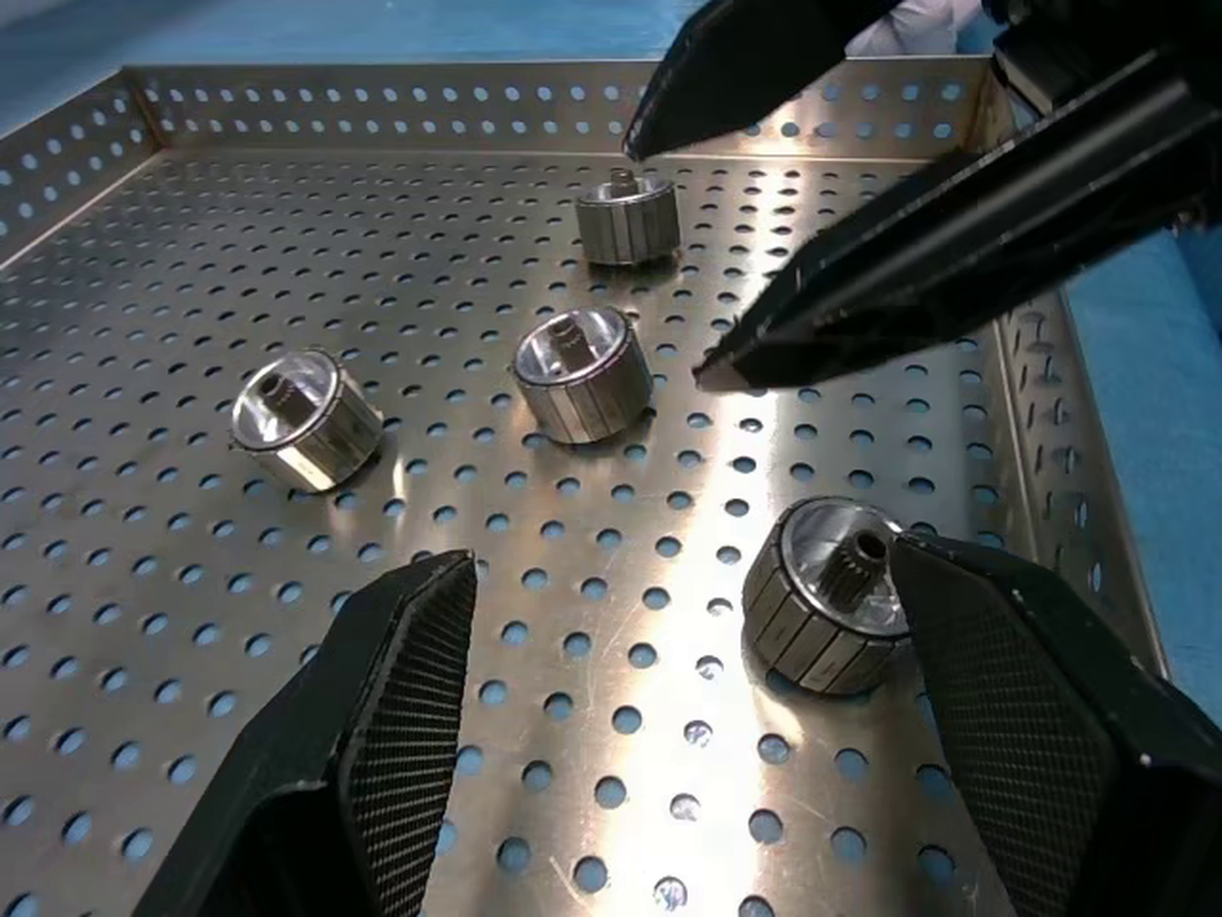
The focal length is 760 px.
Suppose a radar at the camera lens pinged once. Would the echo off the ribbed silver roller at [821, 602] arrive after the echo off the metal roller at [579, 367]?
no
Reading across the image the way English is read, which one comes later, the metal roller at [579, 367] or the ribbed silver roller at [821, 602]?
the ribbed silver roller
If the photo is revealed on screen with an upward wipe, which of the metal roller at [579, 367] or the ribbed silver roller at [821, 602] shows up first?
the ribbed silver roller
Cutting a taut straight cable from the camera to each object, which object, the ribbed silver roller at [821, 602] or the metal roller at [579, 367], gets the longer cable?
the metal roller
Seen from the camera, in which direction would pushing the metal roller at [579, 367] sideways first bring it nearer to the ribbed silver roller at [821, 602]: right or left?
right
